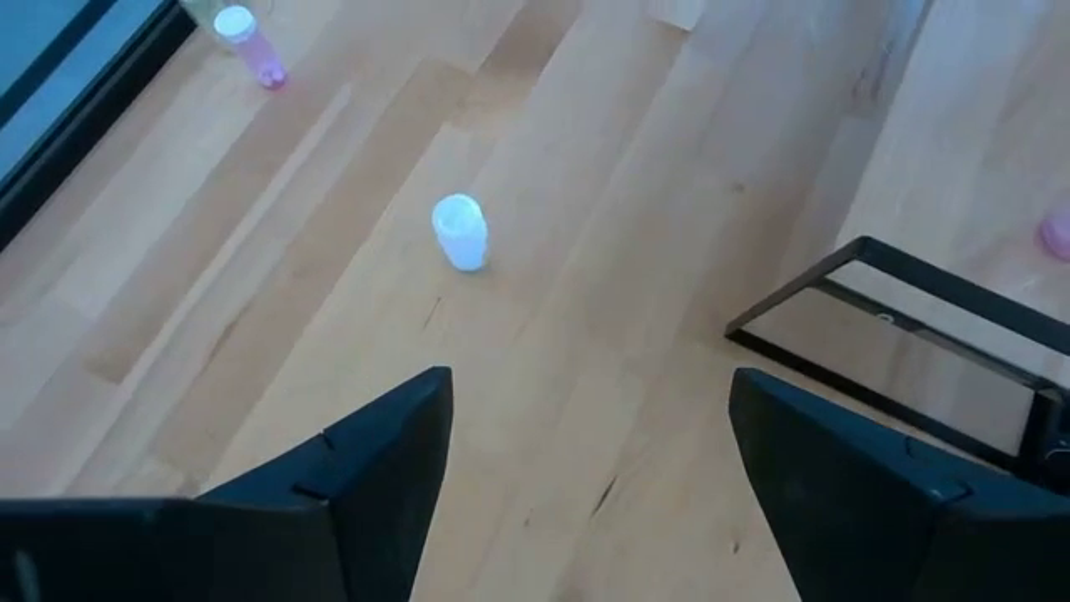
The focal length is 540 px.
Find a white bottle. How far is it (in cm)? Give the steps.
Pixel: (458, 223)
Endpoints: (441, 242), (485, 223)
Size in pixels = √((485 - 441)² + (242 - 223)²) = 48 px
Physical size ≈ 3.1 cm
Distance = focal length × physical size / size in pixels = 540 × 3.1 / 48 = 34.9 cm
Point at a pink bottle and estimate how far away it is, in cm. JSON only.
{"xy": [243, 35], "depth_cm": 39.4}
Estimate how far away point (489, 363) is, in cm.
38.1
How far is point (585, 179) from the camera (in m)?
0.42
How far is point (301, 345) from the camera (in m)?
0.39
